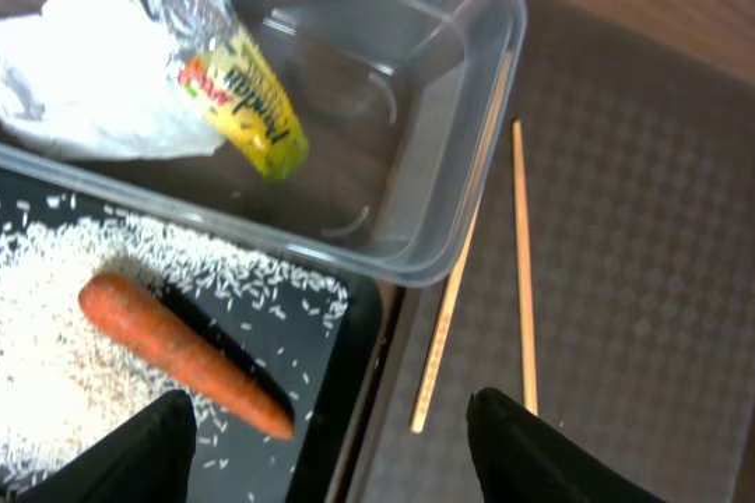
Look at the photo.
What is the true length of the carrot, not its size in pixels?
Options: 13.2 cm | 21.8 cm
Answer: 13.2 cm
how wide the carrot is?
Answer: 2.3 cm
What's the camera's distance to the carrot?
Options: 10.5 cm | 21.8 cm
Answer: 21.8 cm
